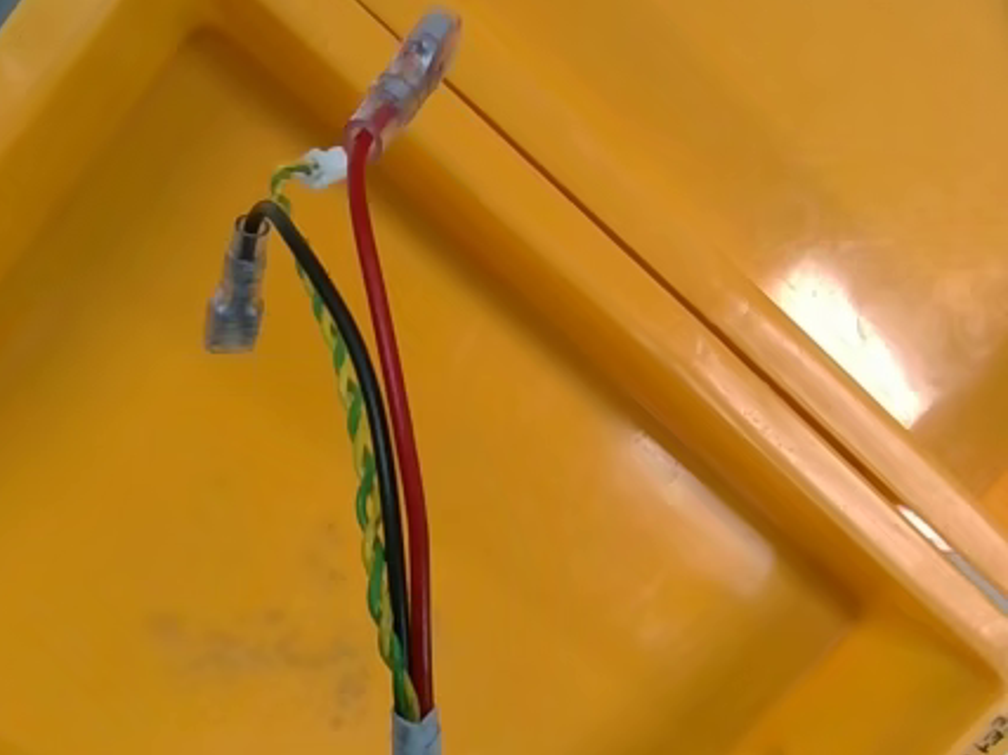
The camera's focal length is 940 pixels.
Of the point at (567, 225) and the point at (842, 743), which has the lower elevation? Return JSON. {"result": "point at (842, 743)"}
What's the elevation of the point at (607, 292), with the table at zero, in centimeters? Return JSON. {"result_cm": 6.3}
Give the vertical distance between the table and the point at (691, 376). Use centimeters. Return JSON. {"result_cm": 6.4}
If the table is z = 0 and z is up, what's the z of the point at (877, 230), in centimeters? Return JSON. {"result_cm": 0.0}
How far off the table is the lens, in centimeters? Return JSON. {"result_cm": 29.3}
